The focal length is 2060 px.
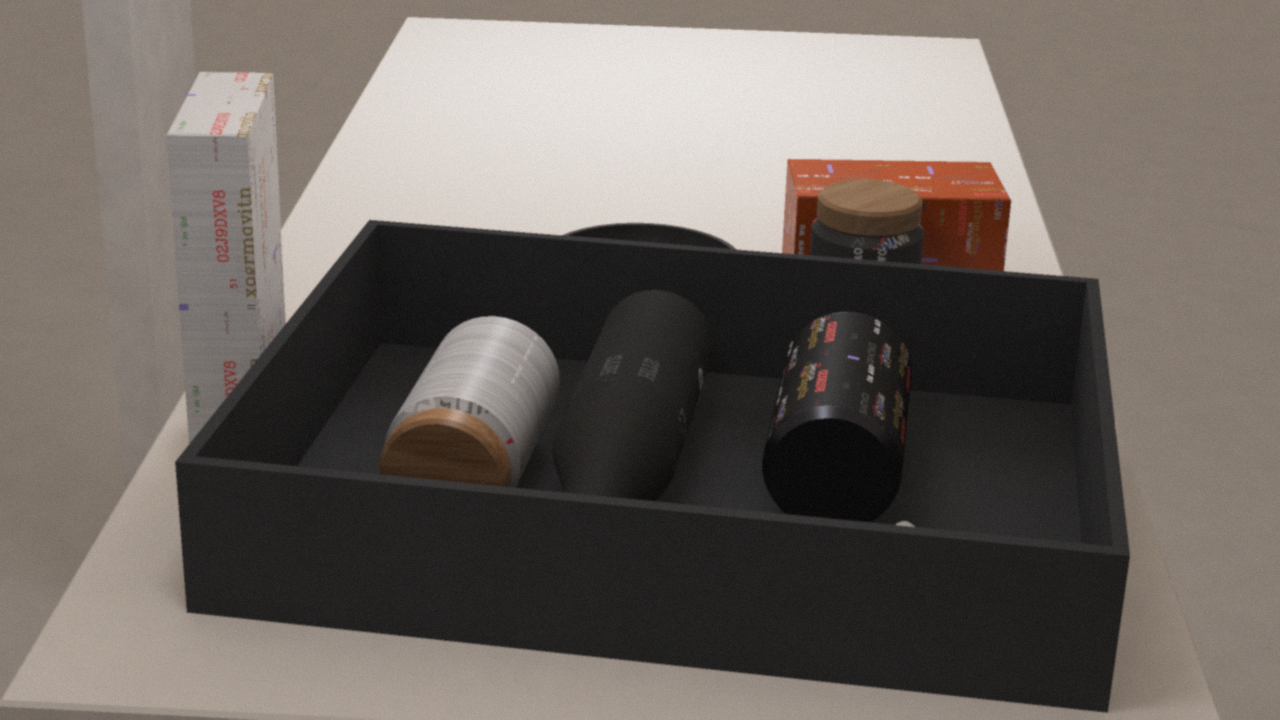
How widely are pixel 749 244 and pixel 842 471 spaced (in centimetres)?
39.1

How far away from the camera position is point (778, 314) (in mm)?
1126

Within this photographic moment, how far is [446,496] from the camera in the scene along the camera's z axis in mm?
865

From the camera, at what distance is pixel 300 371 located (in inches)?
40.33

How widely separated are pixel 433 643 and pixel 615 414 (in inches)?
5.70

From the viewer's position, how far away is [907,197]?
1.147m

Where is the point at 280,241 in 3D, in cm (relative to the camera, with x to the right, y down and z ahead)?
(-18.6, -6.1, 106.4)

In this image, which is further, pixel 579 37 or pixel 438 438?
pixel 579 37

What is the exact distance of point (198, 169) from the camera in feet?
3.107

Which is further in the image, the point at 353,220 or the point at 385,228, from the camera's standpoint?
the point at 353,220

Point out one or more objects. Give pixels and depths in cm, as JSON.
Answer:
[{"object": "box", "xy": [225, 233], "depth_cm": 96.0}]

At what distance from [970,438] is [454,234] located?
0.992 feet

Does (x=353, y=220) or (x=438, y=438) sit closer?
(x=438, y=438)

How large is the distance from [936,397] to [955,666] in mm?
288

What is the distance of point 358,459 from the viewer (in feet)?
3.416

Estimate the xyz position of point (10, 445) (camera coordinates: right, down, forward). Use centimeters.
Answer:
(-87.4, 11.9, 286.2)

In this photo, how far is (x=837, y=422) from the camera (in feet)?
3.140

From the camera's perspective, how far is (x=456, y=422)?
37.09 inches
